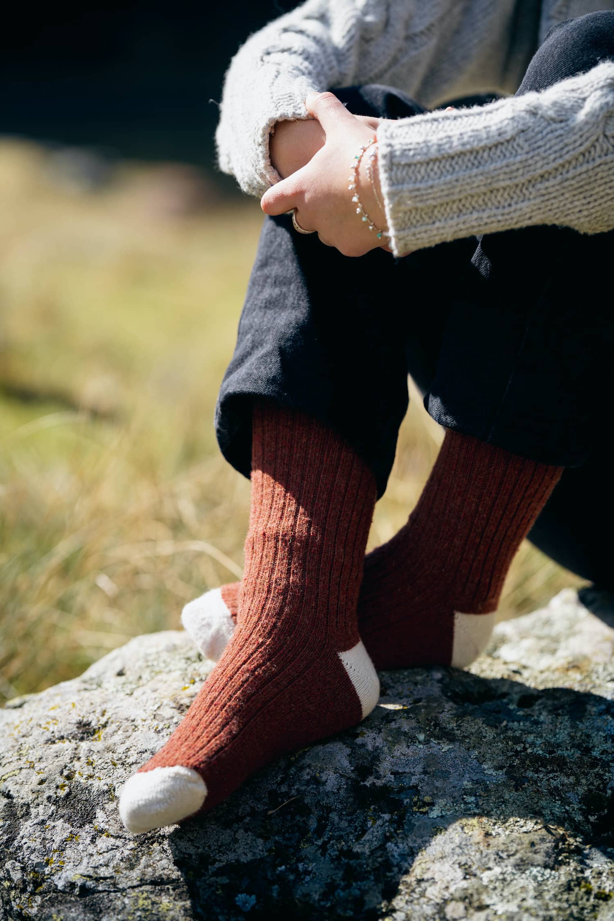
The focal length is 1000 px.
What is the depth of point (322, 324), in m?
0.798
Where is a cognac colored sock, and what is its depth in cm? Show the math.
Pixel: (278, 626)
Edge pixels: (208, 807), (344, 442)
Apparent size = √((344 − 208)² + (807 − 442)²) = 390 px
Physical size ≈ 30.6 cm
Distance from the camera = focal length × physical size ÷ apparent size = 1000 × 30.6 ÷ 390 = 78.5 cm
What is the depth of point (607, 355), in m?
0.746
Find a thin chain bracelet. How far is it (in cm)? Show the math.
Pixel: (355, 190)
Edge pixels: (359, 148), (378, 238)
Apparent size = √((378 − 359)² + (238 − 148)²) = 92 px
Physical size ≈ 6.8 cm
Distance from the camera = focal length × physical size ÷ apparent size = 1000 × 6.8 ÷ 92 = 73.9 cm
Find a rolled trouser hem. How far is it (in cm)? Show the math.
Pixel: (241, 431)
Edge pixels: (215, 414), (392, 455)
Apparent size = √((392 − 215)² + (455 − 414)²) = 182 px
Physical size ≈ 15.1 cm
Distance from the camera = focal length × physical size ÷ apparent size = 1000 × 15.1 ÷ 182 = 83.0 cm
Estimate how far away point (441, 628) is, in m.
0.873
